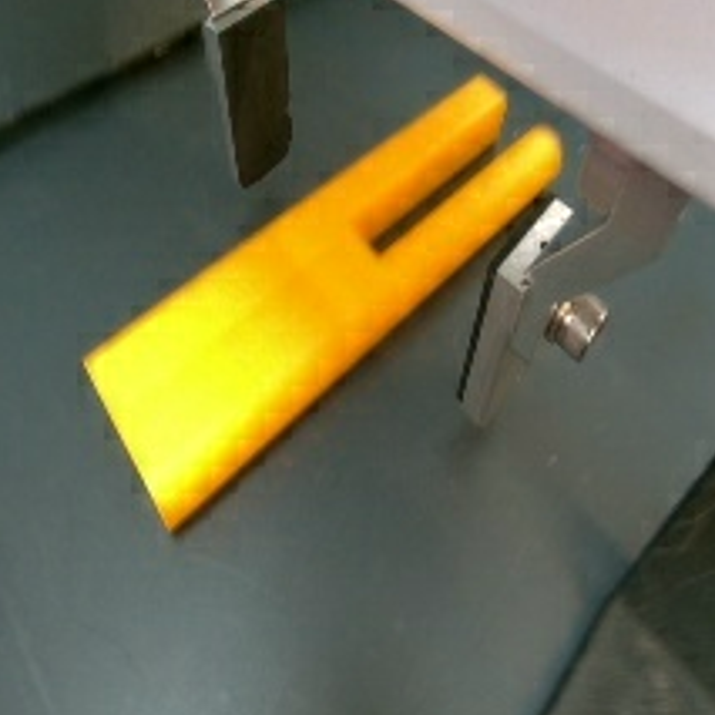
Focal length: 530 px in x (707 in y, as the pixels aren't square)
Operator: Camera-wise, the peg at pixel (384,206) or point (196,562), which is closer?
Robot: point (196,562)
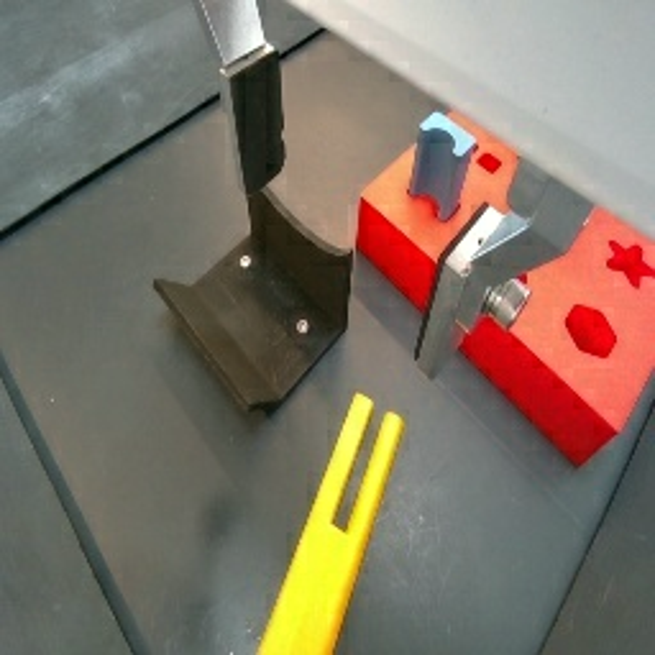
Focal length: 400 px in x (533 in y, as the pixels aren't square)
Operator: Camera-wise, the fixture at pixel (257,308) or point (638,372), which is closer?
Robot: point (638,372)
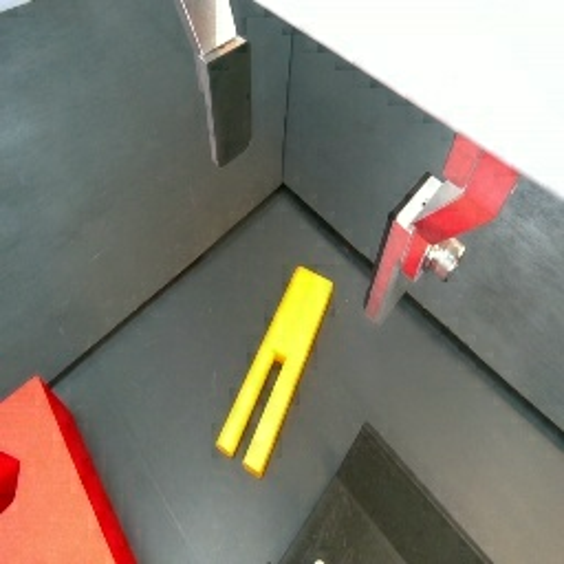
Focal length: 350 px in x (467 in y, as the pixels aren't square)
Operator: Camera-wise, point (247,27) or the board at pixel (45,474), which is closer?
Robot: the board at pixel (45,474)
